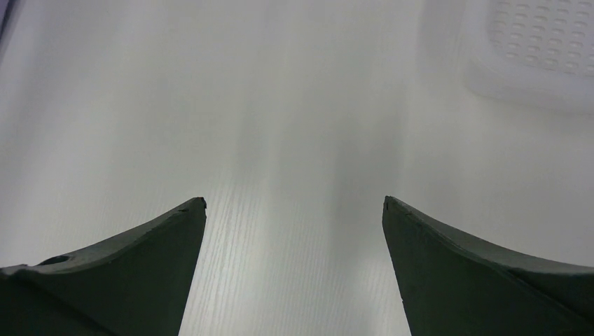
Question: Need depth of the spot at 484,316 from the camera.
[a] 3.1 centimetres [b] 6.9 centimetres [c] 4.6 centimetres
Answer: b

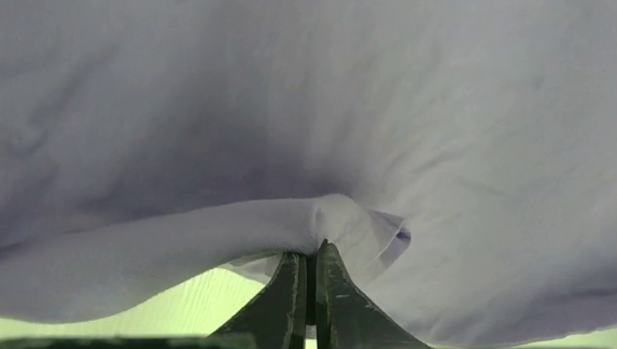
Question: Need depth of the spot at 150,59 from the camera.
[a] 4.9 centimetres [b] 47.8 centimetres [c] 10.5 centimetres [d] 22.4 centimetres
Answer: d

